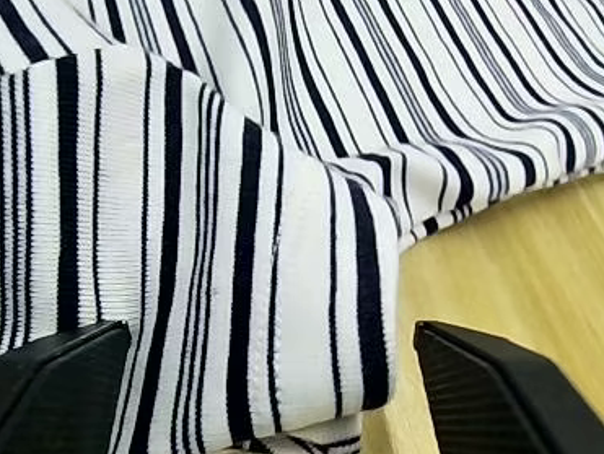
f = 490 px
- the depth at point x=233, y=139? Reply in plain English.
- Point x=233, y=139 sits 11.7 cm from the camera.
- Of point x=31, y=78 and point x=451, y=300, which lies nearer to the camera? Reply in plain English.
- Point x=31, y=78 and point x=451, y=300 differ in depth, and the closer of them is point x=31, y=78.
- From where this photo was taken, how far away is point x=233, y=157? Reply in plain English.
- Seen from the camera, point x=233, y=157 lies at a depth of 11.6 cm.
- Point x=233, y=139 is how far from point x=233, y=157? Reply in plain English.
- The actual distance between point x=233, y=157 and point x=233, y=139 is close to 0.4 cm.
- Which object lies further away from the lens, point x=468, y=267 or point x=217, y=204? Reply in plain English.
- Comparing point x=217, y=204 and point x=468, y=267, the more distant object is point x=468, y=267.
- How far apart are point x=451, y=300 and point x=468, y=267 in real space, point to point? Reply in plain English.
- The vector from point x=451, y=300 to point x=468, y=267 has a length of 1.3 cm.
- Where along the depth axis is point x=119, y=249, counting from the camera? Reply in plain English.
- The depth of point x=119, y=249 is 10.4 cm.
